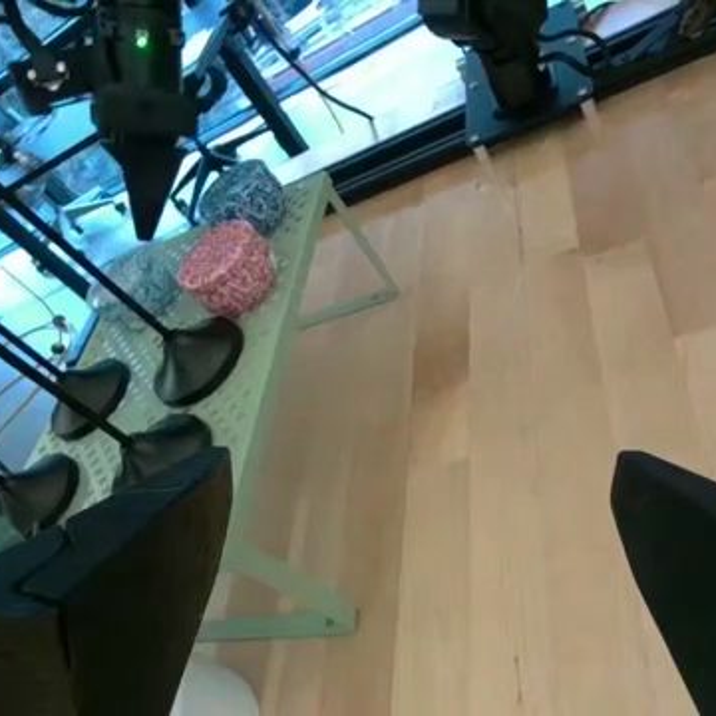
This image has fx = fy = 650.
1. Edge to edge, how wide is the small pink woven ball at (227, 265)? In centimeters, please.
5.8 centimeters.
